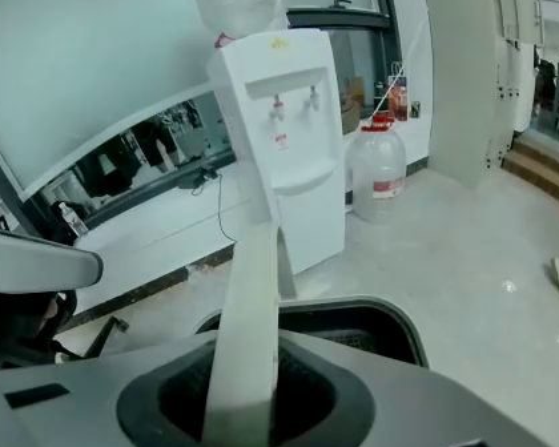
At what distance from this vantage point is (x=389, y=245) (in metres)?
0.925

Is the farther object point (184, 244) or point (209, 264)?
point (209, 264)

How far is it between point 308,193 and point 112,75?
3.498ft

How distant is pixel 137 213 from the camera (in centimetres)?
85.4

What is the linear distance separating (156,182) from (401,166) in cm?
126.1

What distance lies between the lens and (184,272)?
93.9cm

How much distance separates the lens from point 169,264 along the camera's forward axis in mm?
880

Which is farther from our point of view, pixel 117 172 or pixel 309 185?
pixel 117 172

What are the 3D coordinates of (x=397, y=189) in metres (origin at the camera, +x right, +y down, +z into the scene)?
(0.579, -0.166, 0.933)

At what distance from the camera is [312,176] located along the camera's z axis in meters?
0.616

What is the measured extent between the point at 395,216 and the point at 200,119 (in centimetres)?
122.8

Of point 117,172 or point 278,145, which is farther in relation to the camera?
point 117,172

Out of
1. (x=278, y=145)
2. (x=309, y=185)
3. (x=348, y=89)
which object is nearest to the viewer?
(x=278, y=145)

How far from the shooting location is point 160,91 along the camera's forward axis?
78.7cm

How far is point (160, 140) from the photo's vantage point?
0.956 m

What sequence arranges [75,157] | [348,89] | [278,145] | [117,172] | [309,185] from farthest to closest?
[348,89], [117,172], [75,157], [309,185], [278,145]

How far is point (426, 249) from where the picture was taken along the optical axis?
861mm

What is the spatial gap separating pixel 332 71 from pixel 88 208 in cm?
143.3

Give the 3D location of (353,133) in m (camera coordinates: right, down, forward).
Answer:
(0.442, -0.524, 1.119)

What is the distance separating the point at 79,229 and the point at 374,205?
1.602m

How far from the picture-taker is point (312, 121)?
1.823 feet

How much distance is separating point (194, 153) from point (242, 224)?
0.558 m

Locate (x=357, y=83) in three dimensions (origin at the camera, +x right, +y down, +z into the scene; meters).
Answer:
(0.656, -1.125, 1.423)
